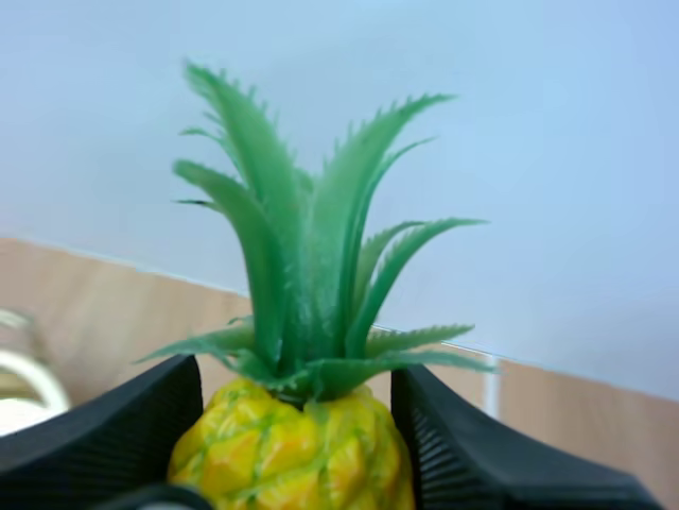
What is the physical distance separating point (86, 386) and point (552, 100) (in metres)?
0.398

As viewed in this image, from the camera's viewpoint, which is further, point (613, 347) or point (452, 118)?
point (613, 347)

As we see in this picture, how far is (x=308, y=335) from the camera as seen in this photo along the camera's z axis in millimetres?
95

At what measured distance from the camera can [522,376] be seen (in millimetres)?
412

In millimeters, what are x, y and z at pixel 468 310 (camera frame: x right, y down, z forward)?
(111, 45, 361)

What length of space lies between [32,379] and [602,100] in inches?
14.94

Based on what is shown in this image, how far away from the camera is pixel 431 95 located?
195mm

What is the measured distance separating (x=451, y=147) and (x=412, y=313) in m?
0.206

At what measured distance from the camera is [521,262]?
0.290 metres

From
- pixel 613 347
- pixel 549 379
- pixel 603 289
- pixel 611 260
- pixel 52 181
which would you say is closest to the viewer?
pixel 611 260

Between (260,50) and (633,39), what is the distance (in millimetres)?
156

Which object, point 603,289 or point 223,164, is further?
point 603,289

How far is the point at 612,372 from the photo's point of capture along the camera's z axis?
0.397m

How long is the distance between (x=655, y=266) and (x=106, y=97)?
0.355 metres

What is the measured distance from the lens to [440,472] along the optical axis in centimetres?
7.4

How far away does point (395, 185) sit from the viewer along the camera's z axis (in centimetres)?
25.3

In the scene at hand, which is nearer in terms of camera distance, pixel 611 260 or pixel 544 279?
pixel 611 260

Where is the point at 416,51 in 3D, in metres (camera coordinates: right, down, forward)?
(0.032, -0.090, 0.178)

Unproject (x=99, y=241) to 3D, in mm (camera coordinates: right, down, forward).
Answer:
(-244, -17, 409)

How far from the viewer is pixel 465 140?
212 mm

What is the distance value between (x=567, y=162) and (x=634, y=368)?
0.914 feet

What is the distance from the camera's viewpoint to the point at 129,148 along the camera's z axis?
10.89 inches

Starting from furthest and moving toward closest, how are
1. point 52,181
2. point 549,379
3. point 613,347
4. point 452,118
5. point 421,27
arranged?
point 549,379 > point 613,347 > point 52,181 > point 452,118 > point 421,27
